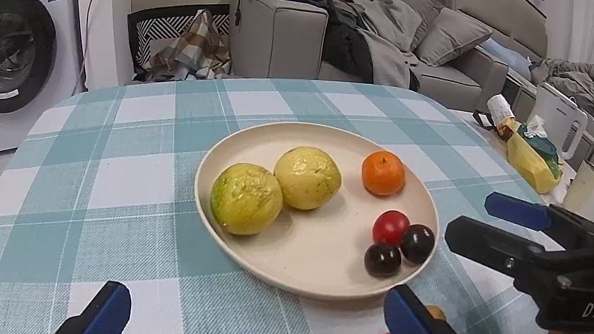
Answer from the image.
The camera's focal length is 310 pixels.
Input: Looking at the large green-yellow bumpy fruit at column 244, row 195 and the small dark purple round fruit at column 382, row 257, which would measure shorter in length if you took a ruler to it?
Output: the small dark purple round fruit
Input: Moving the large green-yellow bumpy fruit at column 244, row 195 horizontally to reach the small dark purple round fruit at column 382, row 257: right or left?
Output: right
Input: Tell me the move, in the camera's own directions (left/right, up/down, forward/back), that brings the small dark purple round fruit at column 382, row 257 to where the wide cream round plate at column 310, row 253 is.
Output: left by 4.4 cm, up by 0.0 cm, forward by 2.6 cm
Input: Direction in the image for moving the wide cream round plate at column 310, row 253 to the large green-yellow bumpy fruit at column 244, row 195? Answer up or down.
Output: up
